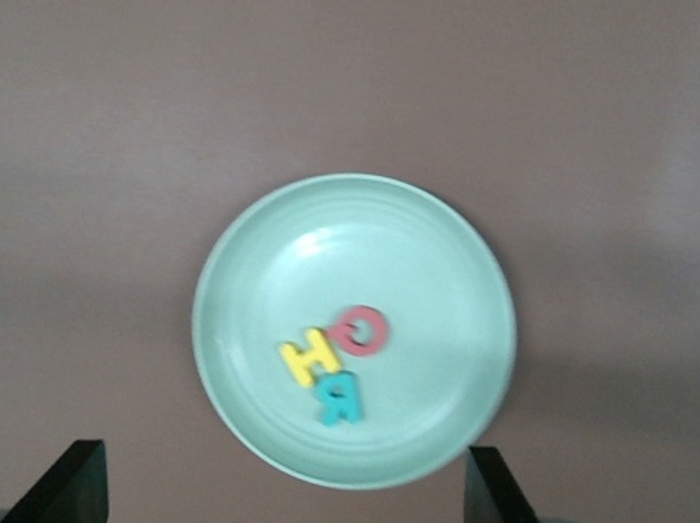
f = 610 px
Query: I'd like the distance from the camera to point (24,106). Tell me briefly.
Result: Seen from the camera, point (24,106) lies at a depth of 415 millimeters.
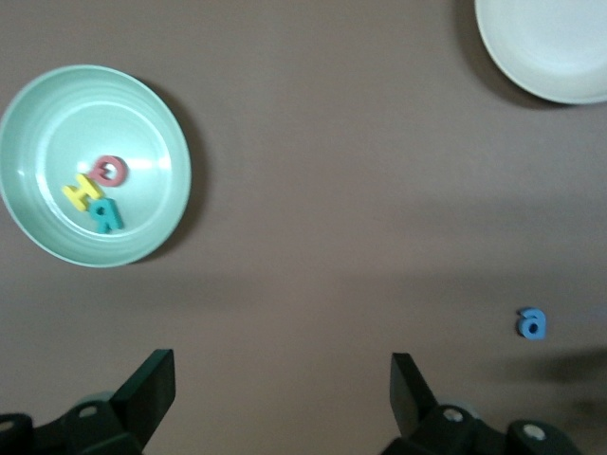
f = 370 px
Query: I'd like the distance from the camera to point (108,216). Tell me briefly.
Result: Seen from the camera, point (108,216) lies at a depth of 383 millimeters.
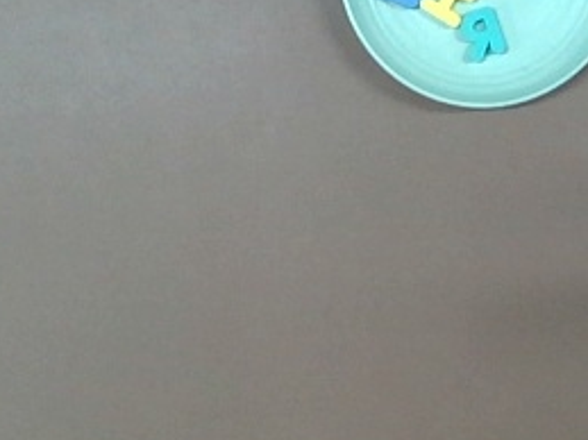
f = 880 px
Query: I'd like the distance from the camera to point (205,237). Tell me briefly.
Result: Seen from the camera, point (205,237) lies at a depth of 666 millimeters.
